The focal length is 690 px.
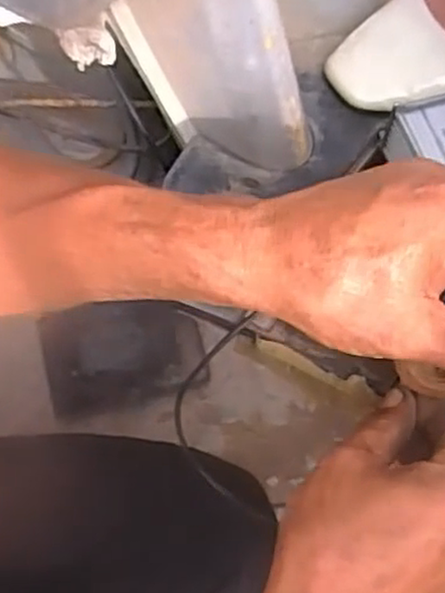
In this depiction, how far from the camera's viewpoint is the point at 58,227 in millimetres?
312

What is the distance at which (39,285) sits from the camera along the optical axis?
0.335 meters

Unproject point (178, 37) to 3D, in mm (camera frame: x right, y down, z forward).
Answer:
(-21, -130, 389)

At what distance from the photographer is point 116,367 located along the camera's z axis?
0.745 meters

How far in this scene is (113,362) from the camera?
0.748 metres

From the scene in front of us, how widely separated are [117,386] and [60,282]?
422 millimetres

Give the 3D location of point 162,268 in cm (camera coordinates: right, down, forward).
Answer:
(-2.5, -1.0, 30.2)

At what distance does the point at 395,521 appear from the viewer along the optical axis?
0.261 metres

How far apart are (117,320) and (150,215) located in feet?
1.574

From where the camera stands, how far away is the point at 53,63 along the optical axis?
24.54 inches

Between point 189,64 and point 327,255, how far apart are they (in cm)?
17.4

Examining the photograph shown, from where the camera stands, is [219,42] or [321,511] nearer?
[321,511]

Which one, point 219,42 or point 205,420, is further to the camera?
point 205,420

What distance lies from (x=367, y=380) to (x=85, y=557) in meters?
0.212

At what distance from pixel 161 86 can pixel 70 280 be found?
0.148 meters

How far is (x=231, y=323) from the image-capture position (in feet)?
1.353

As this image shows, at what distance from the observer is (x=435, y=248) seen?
273mm

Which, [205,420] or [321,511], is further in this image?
[205,420]

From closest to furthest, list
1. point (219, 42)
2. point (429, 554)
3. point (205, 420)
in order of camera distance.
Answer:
point (429, 554) < point (219, 42) < point (205, 420)

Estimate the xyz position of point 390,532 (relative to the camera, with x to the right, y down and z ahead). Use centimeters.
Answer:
(6.7, 9.4, 25.9)

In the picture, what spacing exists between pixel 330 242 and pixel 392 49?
9.20 inches

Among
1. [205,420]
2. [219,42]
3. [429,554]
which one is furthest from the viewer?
[205,420]

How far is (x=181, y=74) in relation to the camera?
0.412m
